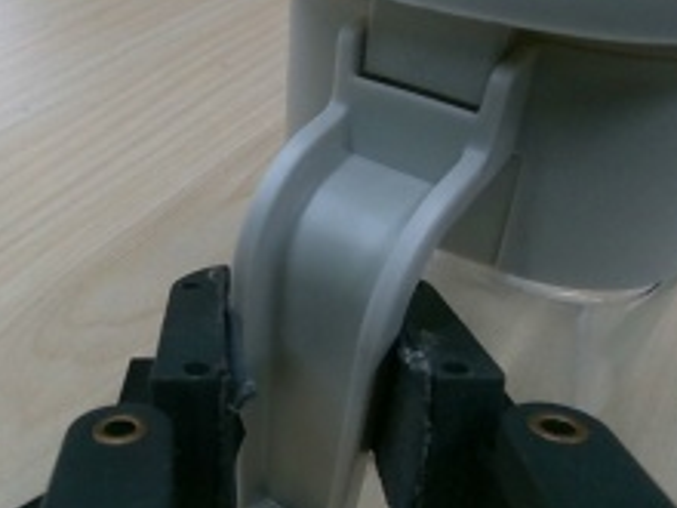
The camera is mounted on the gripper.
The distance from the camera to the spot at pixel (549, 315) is 19.4 centimetres.
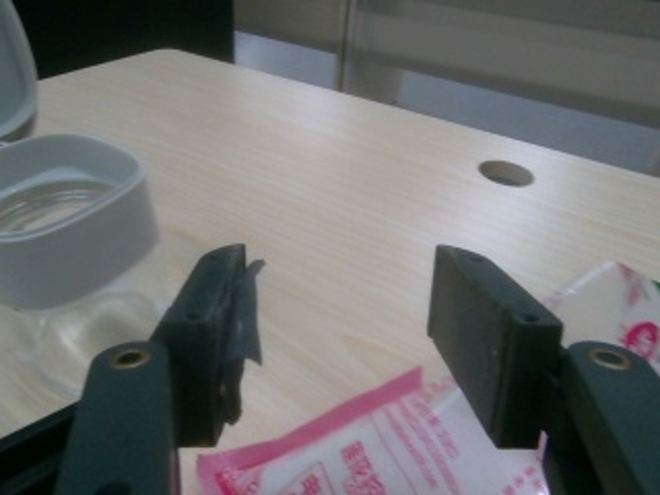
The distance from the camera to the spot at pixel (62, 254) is 15.8 centimetres.
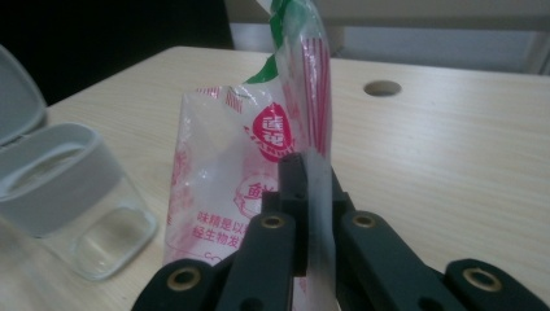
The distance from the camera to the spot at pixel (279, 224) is 7.0 centimetres.
